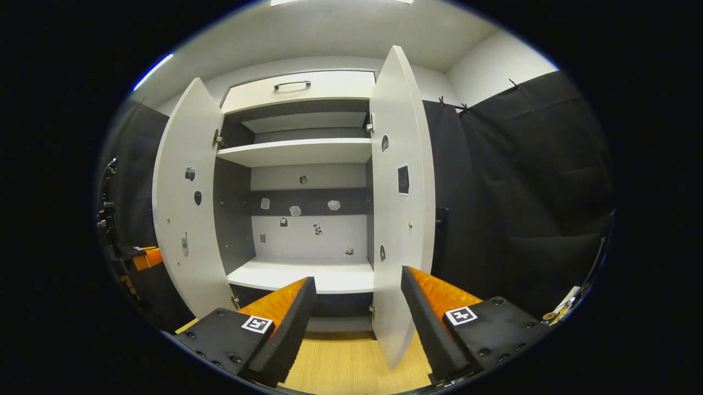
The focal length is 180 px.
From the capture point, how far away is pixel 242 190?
64.6cm

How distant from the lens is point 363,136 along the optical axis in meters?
0.778

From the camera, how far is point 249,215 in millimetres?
708

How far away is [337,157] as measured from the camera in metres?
0.650

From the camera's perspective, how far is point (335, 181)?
0.791 metres

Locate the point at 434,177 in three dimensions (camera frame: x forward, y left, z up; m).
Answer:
(0.183, -0.092, 0.031)

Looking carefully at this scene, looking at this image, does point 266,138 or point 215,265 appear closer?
point 215,265

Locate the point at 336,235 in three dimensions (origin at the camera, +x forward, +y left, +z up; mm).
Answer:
(790, 74, -176)

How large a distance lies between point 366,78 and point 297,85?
242 mm

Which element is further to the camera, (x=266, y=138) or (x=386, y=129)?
(x=266, y=138)

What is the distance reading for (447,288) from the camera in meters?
0.096

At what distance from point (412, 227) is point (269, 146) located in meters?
0.451

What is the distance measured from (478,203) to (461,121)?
31.63 inches

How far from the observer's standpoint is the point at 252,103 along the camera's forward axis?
426mm

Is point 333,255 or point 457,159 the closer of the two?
point 333,255

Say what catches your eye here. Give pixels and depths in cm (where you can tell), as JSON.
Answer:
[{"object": "shoe cabinet", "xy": [299, 151], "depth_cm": 53.4}, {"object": "handle", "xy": [292, 83], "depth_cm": 44.3}, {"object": "wooden floor", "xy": [340, 368]}]

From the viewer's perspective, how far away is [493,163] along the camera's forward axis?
90.1 centimetres

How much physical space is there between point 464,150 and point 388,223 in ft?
3.811
